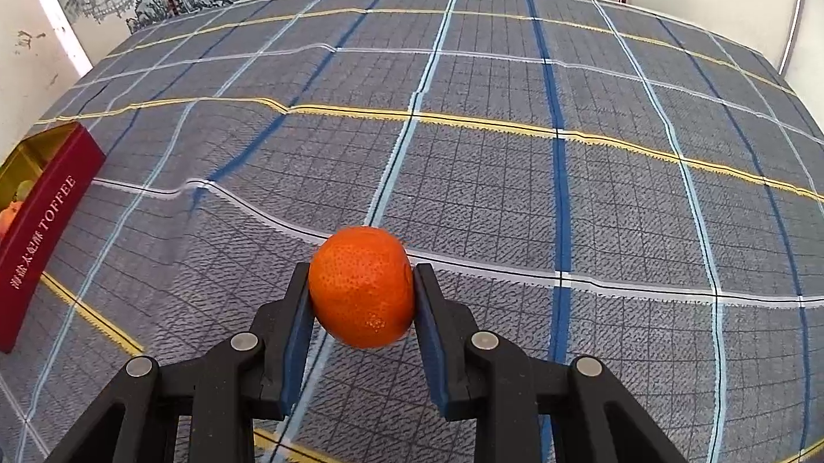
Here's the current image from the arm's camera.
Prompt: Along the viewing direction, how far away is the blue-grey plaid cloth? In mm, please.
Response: 187 mm.

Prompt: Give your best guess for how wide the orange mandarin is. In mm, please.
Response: 32 mm.

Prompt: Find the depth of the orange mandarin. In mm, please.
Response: 97 mm.

